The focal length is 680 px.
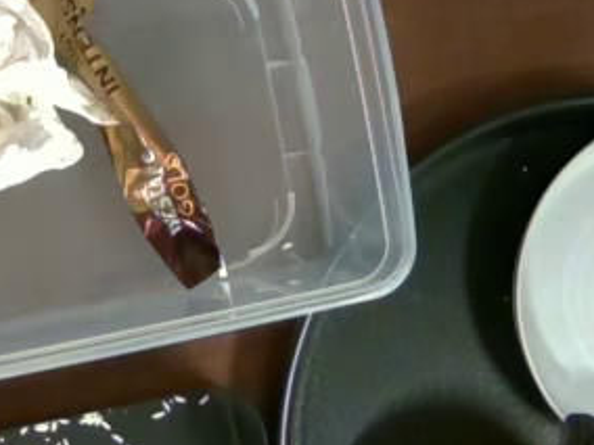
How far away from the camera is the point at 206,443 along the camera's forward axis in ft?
1.109

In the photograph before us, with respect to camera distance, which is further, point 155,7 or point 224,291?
point 155,7

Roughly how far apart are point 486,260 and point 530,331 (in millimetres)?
42

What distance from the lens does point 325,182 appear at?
34.3 centimetres

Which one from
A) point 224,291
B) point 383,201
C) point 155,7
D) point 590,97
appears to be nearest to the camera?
point 383,201

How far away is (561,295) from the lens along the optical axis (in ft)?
1.230

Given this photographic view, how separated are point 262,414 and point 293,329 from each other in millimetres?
46

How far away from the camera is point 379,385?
356 mm

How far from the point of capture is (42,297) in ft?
1.065

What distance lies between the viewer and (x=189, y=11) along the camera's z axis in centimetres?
34.4

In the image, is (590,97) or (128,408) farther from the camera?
(590,97)

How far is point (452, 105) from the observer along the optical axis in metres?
0.373

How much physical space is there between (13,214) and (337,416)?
193mm

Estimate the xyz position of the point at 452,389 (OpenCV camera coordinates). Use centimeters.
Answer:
(8.0, 8.7, 36.4)

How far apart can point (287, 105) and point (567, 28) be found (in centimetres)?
16.4

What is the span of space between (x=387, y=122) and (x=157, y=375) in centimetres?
17.4

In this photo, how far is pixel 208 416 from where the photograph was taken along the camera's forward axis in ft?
1.111

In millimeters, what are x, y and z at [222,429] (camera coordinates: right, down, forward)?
(-38, 104, 340)

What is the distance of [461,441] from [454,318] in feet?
0.210

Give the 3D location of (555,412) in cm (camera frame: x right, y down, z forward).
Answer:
(12.8, 9.6, 35.5)

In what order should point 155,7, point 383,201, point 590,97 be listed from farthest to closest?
1. point 590,97
2. point 155,7
3. point 383,201

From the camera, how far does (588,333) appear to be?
37.7cm

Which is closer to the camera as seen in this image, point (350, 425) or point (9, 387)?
point (9, 387)
